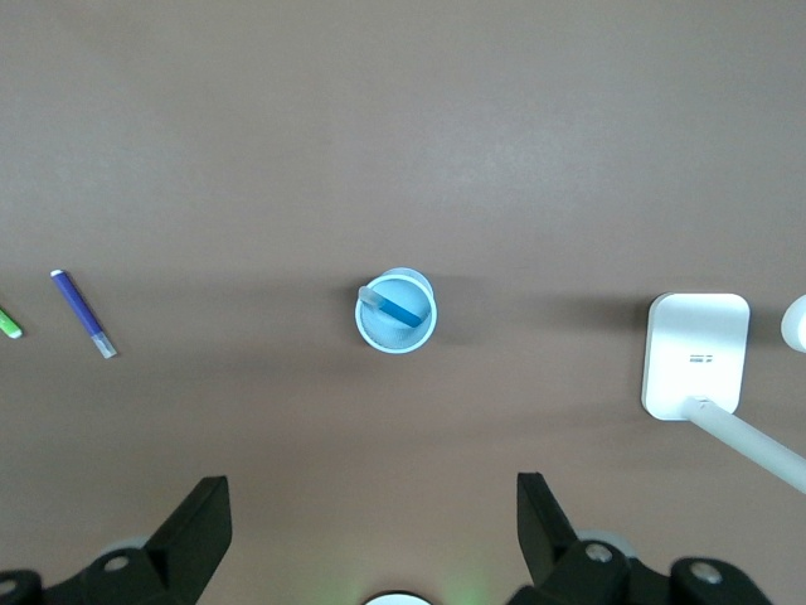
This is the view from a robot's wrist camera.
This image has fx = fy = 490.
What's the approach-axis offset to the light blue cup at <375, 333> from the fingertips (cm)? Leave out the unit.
41.5

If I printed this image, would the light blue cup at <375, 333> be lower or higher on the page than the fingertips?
higher

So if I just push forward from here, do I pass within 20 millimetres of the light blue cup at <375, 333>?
no

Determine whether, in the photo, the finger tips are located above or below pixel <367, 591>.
above

